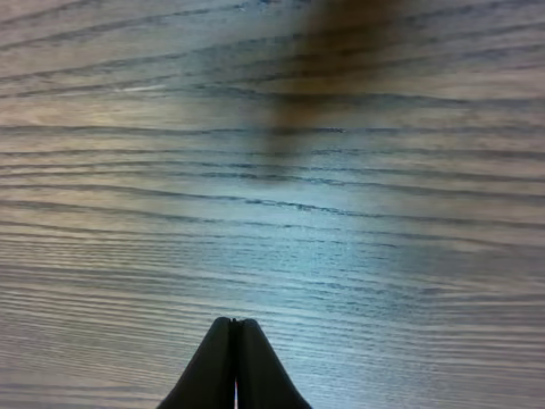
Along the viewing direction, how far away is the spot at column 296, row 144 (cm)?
10.5 centimetres.
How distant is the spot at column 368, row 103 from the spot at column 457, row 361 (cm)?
11.4 centimetres.
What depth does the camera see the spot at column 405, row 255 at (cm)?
12.4 centimetres.
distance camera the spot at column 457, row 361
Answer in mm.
152 millimetres.
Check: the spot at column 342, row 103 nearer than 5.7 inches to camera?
Yes.
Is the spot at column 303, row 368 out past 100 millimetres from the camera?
Yes.
